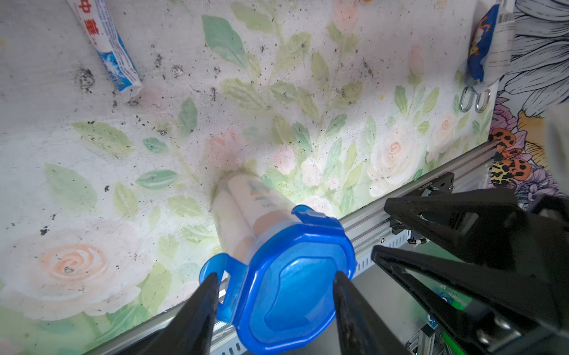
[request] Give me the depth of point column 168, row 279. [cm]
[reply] 23.3 cm
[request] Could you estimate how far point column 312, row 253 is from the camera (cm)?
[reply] 11.7 cm
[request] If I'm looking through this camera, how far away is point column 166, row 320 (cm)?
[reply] 24.0 cm
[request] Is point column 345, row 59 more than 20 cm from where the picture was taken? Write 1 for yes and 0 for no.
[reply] 1
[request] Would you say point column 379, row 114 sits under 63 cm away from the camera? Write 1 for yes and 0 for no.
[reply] 1
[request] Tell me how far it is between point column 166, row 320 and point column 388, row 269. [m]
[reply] 0.255 m
